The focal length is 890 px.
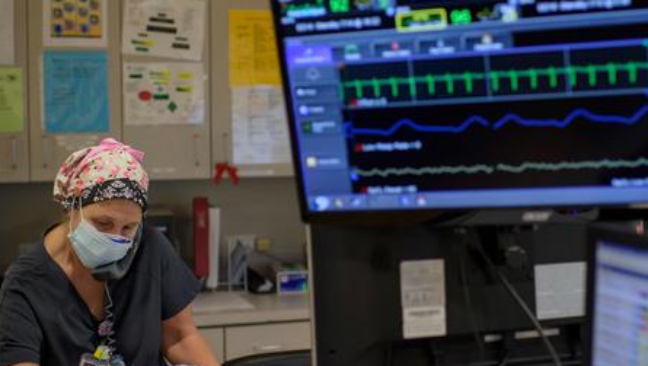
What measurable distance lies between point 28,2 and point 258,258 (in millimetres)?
1533

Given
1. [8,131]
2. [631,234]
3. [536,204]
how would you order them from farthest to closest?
[8,131] > [536,204] > [631,234]

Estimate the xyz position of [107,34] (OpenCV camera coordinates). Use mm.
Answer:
(-946, -650, 3919)

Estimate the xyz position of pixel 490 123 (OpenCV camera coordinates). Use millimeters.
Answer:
(228, -82, 1205)

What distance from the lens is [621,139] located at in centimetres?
117

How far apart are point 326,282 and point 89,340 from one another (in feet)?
3.47

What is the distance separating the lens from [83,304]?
222cm

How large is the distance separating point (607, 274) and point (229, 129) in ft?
10.3

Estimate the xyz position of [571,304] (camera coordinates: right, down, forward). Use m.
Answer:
(0.38, 0.18, 1.34)

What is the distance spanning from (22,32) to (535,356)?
3.07 m

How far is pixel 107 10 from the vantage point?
3.91 metres

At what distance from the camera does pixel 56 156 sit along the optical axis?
153 inches

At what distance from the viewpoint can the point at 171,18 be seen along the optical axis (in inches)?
157

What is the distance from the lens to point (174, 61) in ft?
13.1

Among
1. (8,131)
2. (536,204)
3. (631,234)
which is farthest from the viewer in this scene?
(8,131)

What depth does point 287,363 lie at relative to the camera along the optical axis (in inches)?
97.7

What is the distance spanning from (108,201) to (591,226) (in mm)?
1422

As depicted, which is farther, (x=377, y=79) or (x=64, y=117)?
(x=64, y=117)

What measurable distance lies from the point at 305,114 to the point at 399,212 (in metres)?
0.19

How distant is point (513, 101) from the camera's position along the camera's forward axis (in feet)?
3.92

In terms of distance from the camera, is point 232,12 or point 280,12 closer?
point 280,12

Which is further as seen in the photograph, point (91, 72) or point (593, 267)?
point (91, 72)

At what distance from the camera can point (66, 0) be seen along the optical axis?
3853 mm
